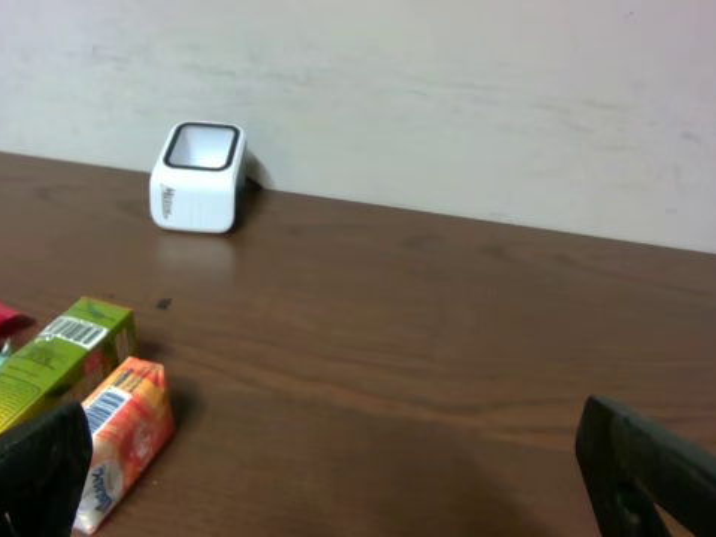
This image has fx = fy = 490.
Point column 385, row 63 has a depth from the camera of 53.1 cm.
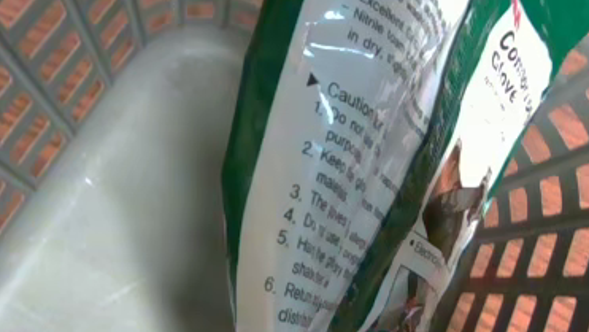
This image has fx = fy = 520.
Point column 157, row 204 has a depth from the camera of 28.7 cm.
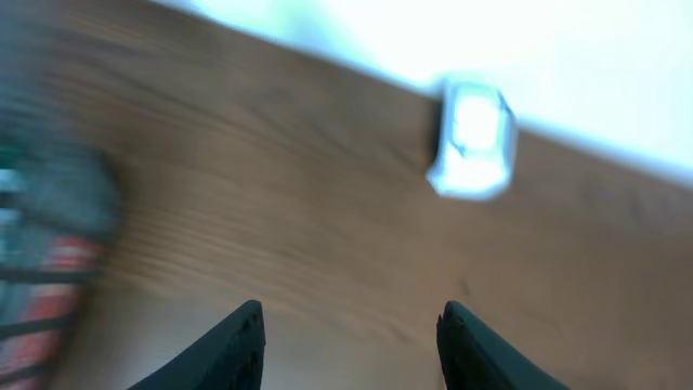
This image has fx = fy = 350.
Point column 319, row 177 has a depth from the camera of 45.1 cm.
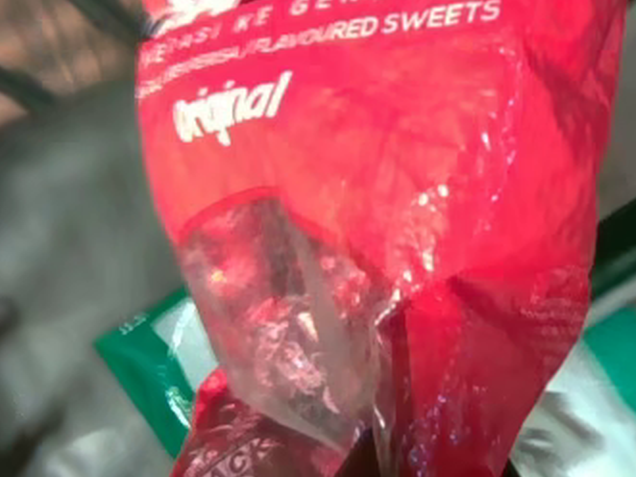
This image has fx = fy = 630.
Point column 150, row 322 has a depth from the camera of 21.1 cm.
